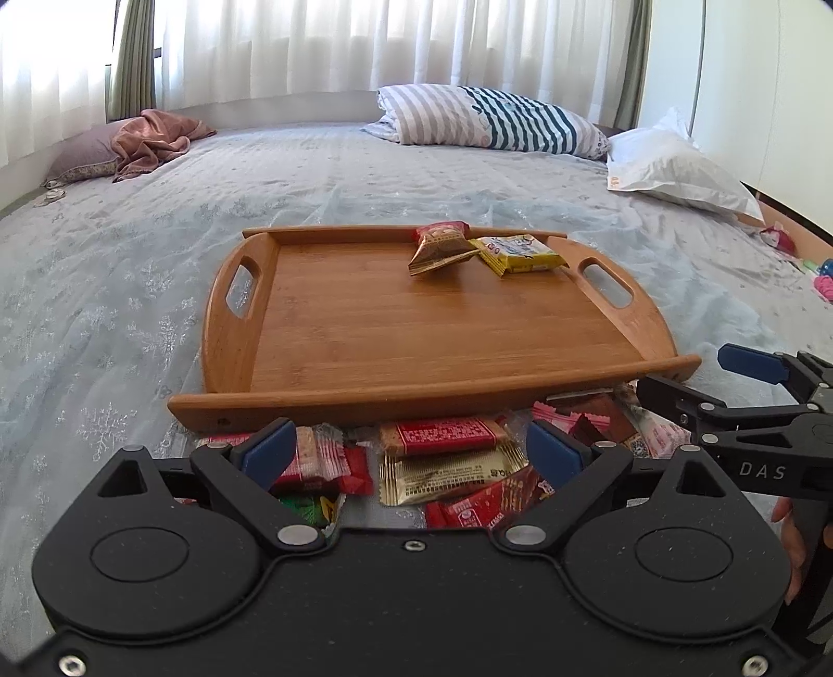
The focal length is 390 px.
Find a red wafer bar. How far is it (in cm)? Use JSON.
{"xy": [441, 436], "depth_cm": 19.0}
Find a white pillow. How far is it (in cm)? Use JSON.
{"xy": [657, 161], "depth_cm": 85.5}
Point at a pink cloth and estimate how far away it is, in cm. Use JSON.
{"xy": [154, 137], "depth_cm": 89.7}
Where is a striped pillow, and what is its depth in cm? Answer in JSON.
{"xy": [420, 113], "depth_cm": 108.9}
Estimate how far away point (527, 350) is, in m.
0.279
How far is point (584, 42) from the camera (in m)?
1.370
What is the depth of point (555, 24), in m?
1.307
